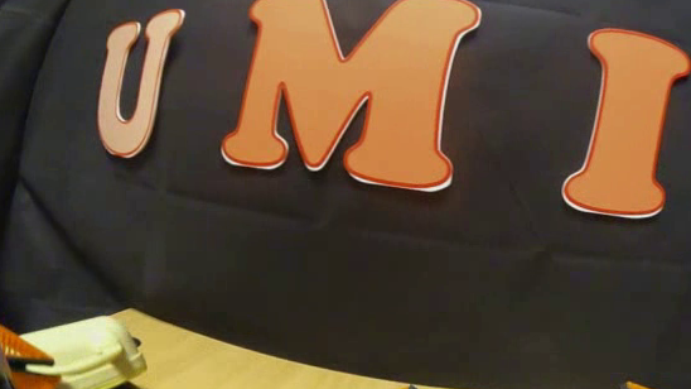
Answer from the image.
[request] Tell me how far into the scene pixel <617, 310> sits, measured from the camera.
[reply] 17.4in
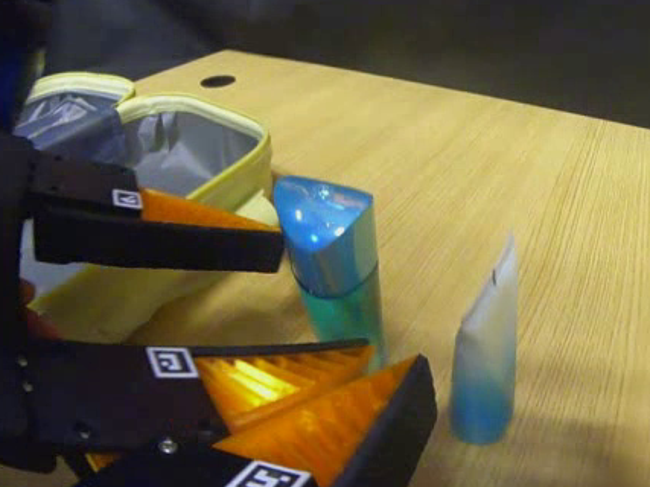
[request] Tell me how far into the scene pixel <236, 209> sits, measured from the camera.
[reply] 13.5in
